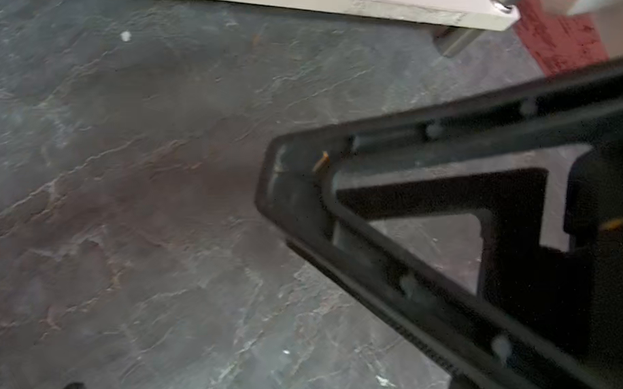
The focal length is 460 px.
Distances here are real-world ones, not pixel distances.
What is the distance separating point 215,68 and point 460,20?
0.666ft

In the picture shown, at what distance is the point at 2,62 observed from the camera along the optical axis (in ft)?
0.742

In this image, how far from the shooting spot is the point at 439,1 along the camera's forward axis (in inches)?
13.75

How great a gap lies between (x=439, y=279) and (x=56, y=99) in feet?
0.765

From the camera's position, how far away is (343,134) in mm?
88

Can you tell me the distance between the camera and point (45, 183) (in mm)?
218

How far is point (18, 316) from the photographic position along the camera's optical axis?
0.195 m

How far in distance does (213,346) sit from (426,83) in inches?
11.22

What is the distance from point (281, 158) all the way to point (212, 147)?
0.642ft

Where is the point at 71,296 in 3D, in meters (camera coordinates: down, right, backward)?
(0.044, -0.112, -0.208)

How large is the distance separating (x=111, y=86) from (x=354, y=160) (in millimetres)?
216

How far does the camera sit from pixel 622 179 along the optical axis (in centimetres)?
8.1

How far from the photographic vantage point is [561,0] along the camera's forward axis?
0.443 ft

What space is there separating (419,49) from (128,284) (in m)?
0.327

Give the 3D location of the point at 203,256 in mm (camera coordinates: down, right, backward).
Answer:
(30, -60, -249)

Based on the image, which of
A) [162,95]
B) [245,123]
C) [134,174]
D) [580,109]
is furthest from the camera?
[245,123]

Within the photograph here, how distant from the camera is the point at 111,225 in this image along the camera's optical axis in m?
0.229

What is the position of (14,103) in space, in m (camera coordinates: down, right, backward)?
(-0.045, -0.156, -0.223)

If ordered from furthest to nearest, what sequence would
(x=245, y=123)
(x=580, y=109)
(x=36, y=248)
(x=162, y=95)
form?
(x=245, y=123), (x=162, y=95), (x=36, y=248), (x=580, y=109)

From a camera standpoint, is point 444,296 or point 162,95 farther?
point 162,95

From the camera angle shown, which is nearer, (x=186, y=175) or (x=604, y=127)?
(x=604, y=127)

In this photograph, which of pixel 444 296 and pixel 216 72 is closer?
pixel 444 296

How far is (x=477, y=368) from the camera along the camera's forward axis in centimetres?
7.4
